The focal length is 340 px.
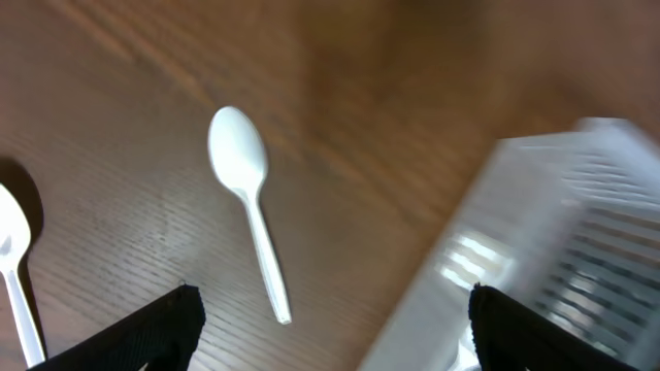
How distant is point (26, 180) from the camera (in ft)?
0.716

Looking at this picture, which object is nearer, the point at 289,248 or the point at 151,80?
the point at 151,80

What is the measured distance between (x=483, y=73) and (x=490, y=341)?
0.232 meters

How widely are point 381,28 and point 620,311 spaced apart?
10.82 inches

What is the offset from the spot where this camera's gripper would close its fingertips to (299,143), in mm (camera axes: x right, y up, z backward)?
(-23, 65, -150)

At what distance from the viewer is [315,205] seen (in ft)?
0.836

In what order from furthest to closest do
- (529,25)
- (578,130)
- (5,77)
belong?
(578,130) → (529,25) → (5,77)

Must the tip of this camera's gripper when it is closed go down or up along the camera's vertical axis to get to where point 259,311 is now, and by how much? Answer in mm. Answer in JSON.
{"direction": "down", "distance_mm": 64}

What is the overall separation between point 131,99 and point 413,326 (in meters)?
0.276

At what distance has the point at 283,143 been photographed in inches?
9.58

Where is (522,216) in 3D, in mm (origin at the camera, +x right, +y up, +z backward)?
(163, -26, -286)

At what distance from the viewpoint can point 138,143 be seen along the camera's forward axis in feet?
0.743

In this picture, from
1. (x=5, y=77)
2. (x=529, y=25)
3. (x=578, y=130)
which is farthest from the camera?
(x=578, y=130)

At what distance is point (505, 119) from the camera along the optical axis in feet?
0.889

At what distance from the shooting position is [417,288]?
281 millimetres

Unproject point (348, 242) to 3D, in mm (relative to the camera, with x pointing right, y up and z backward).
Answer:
(12, -45, -264)

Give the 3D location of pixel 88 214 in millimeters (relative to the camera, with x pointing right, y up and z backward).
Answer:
(-168, -20, -228)

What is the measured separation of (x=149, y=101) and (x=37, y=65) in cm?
6.7

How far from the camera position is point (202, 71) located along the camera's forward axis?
0.742 feet

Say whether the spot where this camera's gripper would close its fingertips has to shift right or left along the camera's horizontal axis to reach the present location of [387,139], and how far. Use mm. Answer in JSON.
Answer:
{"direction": "right", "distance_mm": 43}

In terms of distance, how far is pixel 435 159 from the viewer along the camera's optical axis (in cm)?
26.6

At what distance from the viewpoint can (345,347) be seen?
0.915ft

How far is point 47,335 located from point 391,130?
0.290m

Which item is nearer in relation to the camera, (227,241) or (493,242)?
(227,241)

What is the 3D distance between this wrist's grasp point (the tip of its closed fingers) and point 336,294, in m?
0.182

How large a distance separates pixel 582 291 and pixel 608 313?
28mm

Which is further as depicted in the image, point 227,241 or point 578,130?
point 578,130
